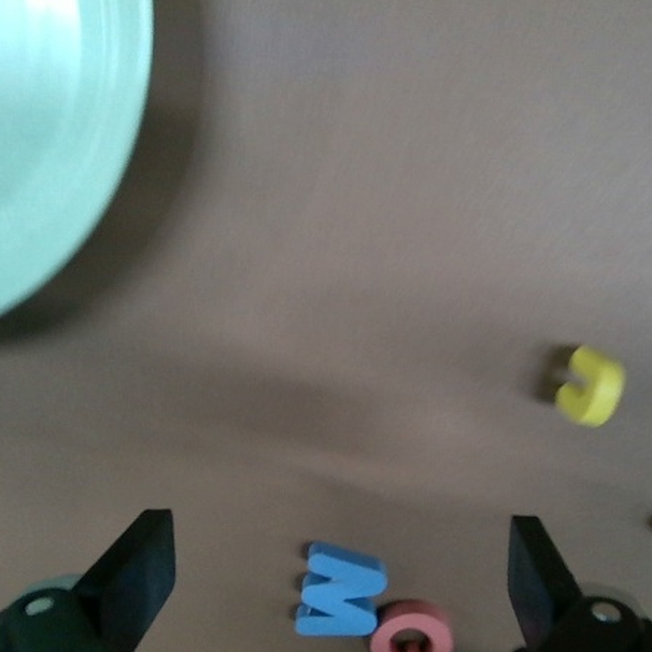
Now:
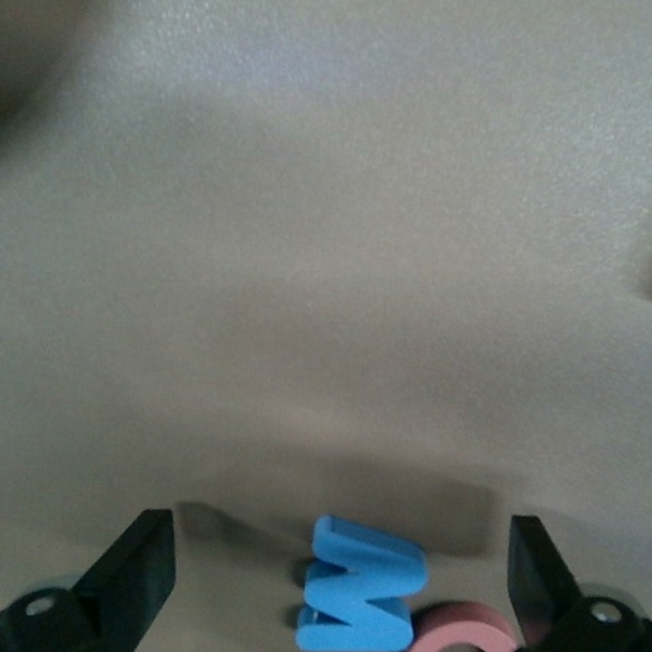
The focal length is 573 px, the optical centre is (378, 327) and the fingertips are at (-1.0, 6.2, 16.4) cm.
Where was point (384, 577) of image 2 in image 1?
[357, 584]
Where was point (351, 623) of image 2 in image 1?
[334, 615]
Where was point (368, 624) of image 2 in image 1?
[346, 616]
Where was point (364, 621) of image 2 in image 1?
[343, 614]
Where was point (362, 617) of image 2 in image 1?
[342, 611]
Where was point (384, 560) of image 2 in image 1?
[357, 572]
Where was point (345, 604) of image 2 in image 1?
[330, 602]
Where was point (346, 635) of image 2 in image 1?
[330, 623]
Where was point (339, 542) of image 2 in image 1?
[326, 560]
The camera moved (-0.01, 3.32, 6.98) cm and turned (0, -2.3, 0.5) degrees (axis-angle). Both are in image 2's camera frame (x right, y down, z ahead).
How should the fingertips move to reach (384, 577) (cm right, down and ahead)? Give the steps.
In image 1: (357, 584)
Lens distortion: small
With the camera's turn undone = (357, 584) rotated by (0, 2.3, -0.5) degrees = (382, 584)
Disparity in y = 584 - 577 = 7 px, too small to triangulate
Depth by eye: about 15.0 cm
Right of the camera = (x - centre x) * depth / focal length = (384 - 378) * 15.0 / 573 = 0.2 cm
Down from the camera = (y - centre y) * depth / focal length = (577 - 327) * 15.0 / 573 = 6.5 cm
From the fingertips = (right, down, depth) - fingertips = (0.2, 6.5, 15.0) - (-1.0, 6.2, 16.4) = (1.2, 0.3, -1.4) cm
Would the fingertips close on that exact spot? yes
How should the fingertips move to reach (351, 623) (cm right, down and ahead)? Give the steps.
In image 1: (334, 615)
Lens distortion: small
With the camera's turn undone = (334, 615) rotated by (0, 2.3, -0.5) degrees = (360, 615)
Disparity in x = 360 - 351 = 9 px, too small to triangulate
Depth by eye: about 15.5 cm
Right of the camera = (x - centre x) * depth / focal length = (351 - 378) * 15.5 / 573 = -0.7 cm
Down from the camera = (y - centre y) * depth / focal length = (623 - 327) * 15.5 / 573 = 8.0 cm
From the fingertips = (right, down, depth) - fingertips = (-0.7, 8.0, 15.5) - (-1.0, 6.2, 16.4) = (0.3, 1.8, -0.9) cm
Would the fingertips close on that exact spot? maybe
